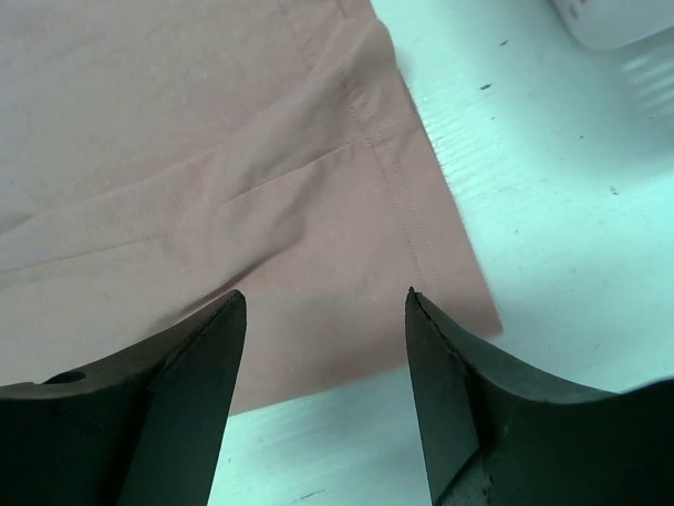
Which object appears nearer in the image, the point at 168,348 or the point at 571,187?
the point at 168,348

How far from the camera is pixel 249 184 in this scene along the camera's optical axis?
0.680ft

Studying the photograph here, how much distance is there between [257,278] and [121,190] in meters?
0.08

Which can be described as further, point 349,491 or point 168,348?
point 349,491

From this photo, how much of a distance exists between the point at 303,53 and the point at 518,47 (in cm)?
10.0

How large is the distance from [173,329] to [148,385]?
0.104 feet

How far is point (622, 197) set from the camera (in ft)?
0.62

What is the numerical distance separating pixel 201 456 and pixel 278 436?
0.11 metres

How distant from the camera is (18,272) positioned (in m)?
0.22

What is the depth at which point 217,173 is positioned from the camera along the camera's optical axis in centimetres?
21.0

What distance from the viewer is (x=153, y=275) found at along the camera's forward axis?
0.695 ft

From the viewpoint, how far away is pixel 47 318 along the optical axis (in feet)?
0.71

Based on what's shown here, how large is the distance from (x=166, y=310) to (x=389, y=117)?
5.52 inches

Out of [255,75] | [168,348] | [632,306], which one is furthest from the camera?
[255,75]

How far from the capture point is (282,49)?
209 mm

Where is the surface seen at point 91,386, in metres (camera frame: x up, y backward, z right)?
(-0.021, -0.069, -0.039)

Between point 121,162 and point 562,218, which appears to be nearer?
point 562,218

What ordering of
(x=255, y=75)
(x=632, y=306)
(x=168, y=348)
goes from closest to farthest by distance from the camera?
(x=168, y=348)
(x=632, y=306)
(x=255, y=75)

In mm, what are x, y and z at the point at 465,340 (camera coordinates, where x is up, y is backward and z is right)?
(-20, -99, 30)

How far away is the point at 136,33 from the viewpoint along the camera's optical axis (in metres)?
0.22

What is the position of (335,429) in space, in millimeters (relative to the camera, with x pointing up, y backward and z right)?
(-82, -202, -1)

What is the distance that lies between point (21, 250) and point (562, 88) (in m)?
0.28

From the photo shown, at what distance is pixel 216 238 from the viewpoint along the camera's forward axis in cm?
20.8
